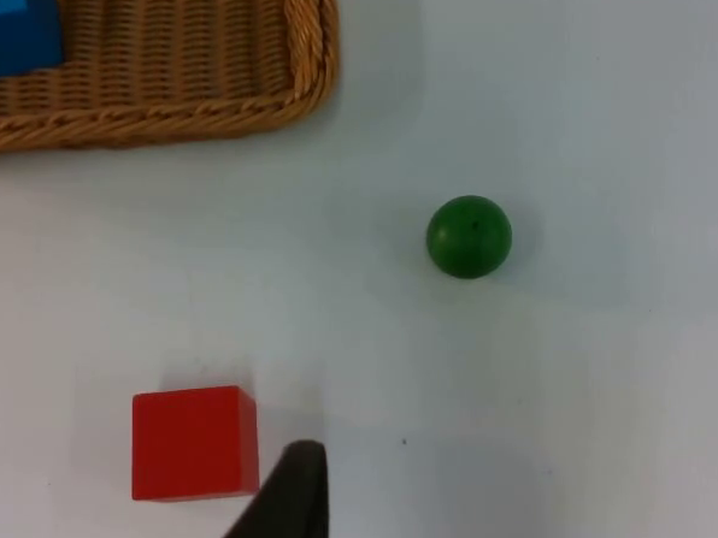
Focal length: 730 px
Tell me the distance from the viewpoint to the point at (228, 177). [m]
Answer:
0.431 m
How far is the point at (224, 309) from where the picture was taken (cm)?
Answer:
40.4 cm
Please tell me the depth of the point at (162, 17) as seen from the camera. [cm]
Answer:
45.3 cm
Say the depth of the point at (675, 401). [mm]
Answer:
375 mm
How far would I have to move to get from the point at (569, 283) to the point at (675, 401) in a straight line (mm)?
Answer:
80 mm
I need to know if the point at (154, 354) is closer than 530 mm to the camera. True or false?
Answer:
true
